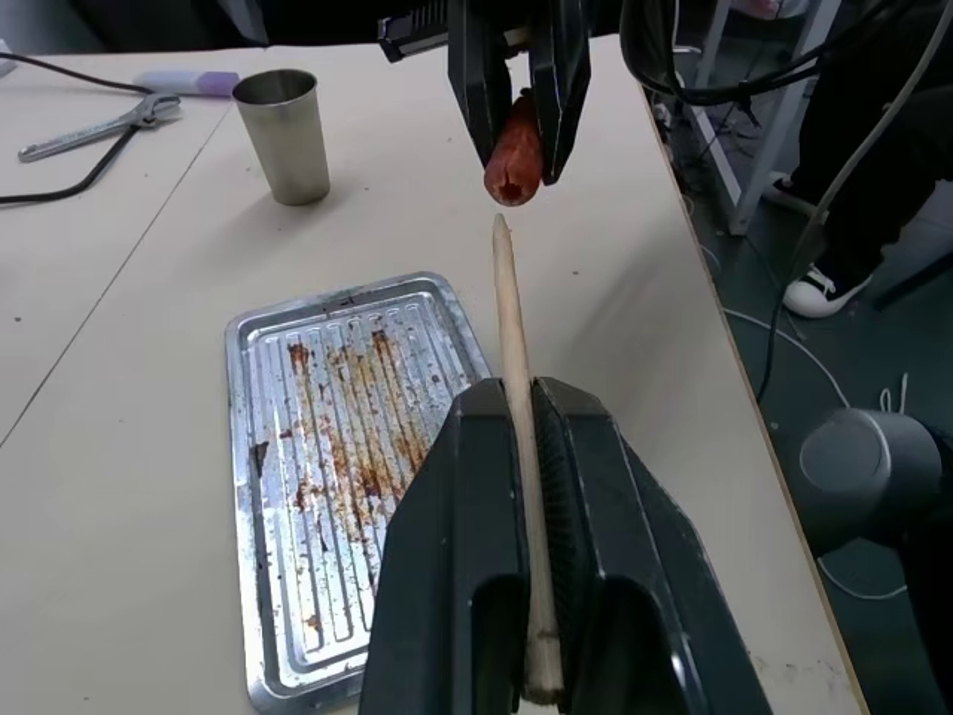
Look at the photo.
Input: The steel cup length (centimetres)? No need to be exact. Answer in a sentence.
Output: Tip to tip, the steel cup measures about 9 centimetres.
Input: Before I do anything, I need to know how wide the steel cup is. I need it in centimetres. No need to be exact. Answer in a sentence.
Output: The width across the steel cup works out to 5 centimetres.
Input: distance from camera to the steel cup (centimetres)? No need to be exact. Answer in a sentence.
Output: The steel cup is at a depth of 41 centimetres.
